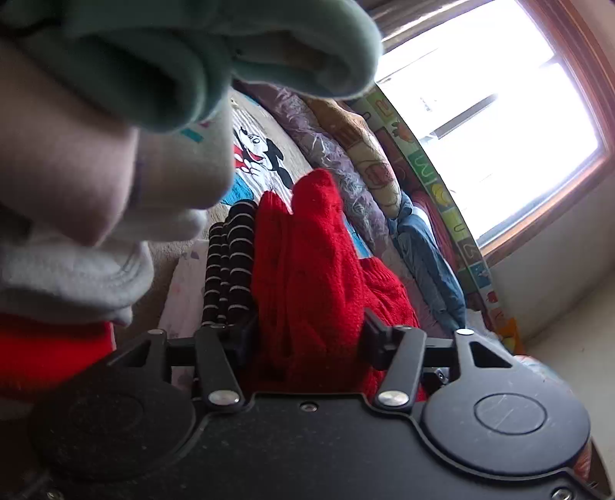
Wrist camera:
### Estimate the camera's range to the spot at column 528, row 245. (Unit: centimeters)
Approximately 134.0 centimeters.

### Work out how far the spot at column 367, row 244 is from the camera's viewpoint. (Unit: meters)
Approximately 0.970 meters.

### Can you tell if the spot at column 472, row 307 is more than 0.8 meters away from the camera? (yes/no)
Yes.

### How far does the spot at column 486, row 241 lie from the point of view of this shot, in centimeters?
Approximately 145.9 centimeters.

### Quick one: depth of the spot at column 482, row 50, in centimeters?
Approximately 111.1 centimeters.

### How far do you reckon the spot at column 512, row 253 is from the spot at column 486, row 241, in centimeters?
Approximately 18.9 centimeters.

